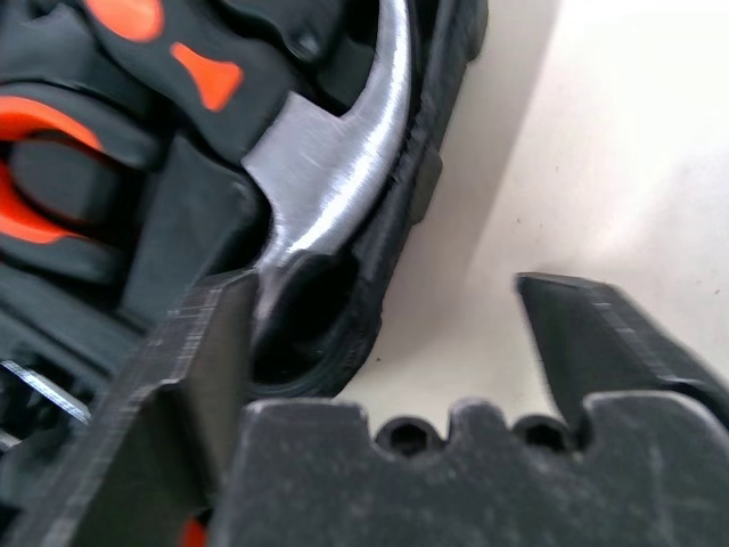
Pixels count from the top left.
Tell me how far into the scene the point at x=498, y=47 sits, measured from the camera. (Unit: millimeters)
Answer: Around 115mm.
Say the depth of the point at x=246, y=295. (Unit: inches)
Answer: Somewhere near 3.9in.
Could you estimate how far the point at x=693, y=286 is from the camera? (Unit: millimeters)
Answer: 101mm or so.
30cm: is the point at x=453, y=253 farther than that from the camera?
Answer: no
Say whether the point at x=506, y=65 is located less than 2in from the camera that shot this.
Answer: no
